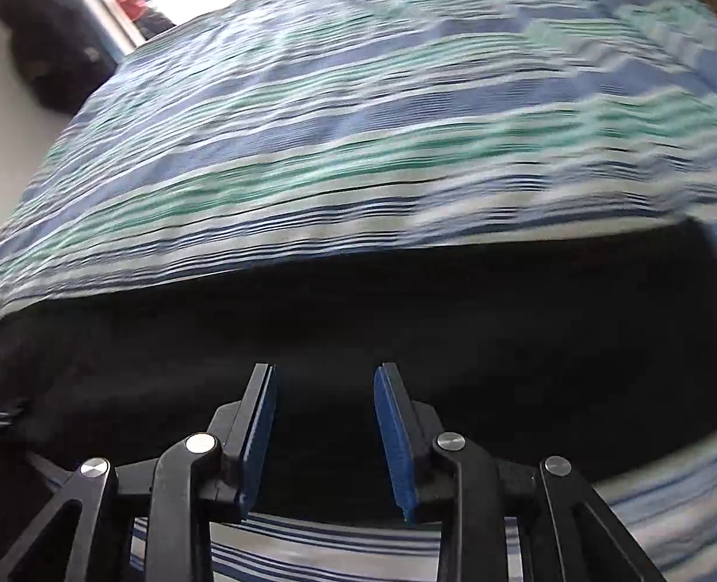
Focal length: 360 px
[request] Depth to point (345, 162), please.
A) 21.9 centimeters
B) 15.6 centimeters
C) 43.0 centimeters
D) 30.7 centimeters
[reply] D
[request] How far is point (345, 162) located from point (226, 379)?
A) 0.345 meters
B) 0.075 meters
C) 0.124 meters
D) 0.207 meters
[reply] D
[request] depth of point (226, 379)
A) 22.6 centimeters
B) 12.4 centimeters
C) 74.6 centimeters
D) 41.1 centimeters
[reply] A
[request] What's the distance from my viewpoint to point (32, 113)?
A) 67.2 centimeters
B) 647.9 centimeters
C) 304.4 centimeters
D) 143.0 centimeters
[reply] D
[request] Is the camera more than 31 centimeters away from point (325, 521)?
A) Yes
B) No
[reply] B
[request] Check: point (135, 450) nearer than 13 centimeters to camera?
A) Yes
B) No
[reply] B
